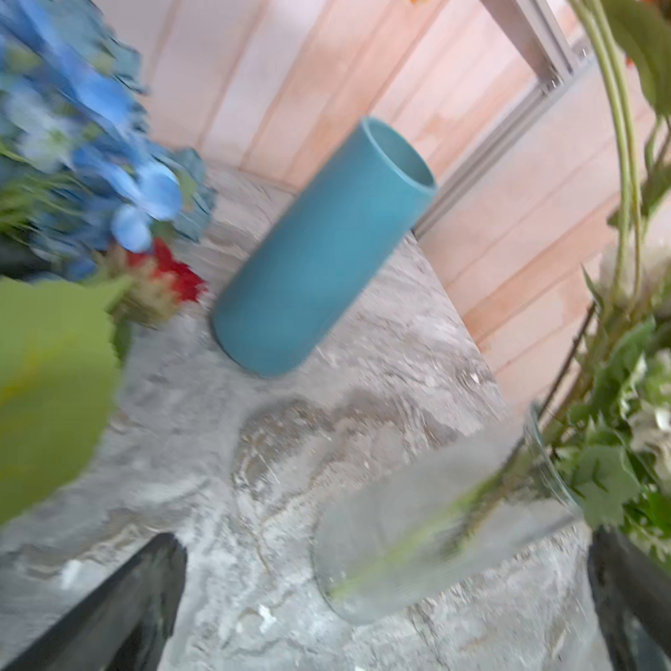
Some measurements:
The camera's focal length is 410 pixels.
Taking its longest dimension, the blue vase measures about 22.0 cm.
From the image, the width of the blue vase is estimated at 7.9 cm.
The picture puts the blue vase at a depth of 29.6 cm.
